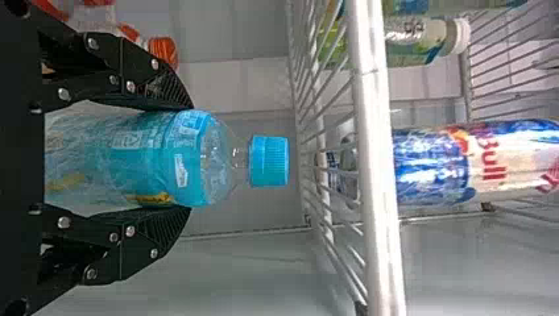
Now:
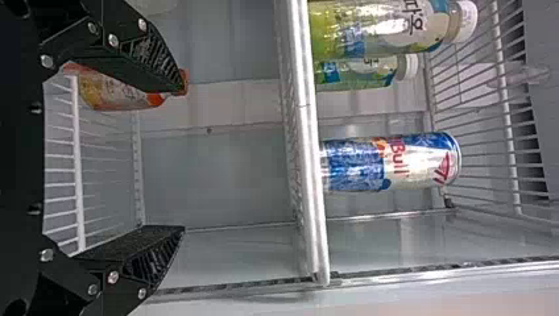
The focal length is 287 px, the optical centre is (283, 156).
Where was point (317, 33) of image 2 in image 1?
out of view
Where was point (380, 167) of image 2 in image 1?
[463, 171]
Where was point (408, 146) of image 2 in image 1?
[502, 140]
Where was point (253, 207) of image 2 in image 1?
[257, 209]
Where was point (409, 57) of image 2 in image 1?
[460, 24]
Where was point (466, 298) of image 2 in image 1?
out of view
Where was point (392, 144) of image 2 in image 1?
[477, 136]
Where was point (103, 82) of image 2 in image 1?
hidden
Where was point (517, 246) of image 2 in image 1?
out of view
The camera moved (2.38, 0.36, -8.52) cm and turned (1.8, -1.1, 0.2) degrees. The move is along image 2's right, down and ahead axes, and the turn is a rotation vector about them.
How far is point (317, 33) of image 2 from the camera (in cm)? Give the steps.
Match in image 1: out of view, so can't triangulate
Depth by eye ≈ 26.6 cm
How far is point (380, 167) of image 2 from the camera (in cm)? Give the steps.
Match in image 1: (463, 171)
Lens distortion: small
With the camera's turn undone = (463, 171) rotated by (-1.8, 1.1, -0.2) degrees = (471, 180)
Shift in x = 471 - 380 = 91 px
Pixels from centre = 471 - 283 = 188 px
Depth = (focal length * move right - pixels from centre * move ahead) / shift = (287 * 2.38 - 188 * (-8.52)) / 91 = (683.06 - (-1601.76)) / 91 = 2284.82 / 91 = 25.1 cm
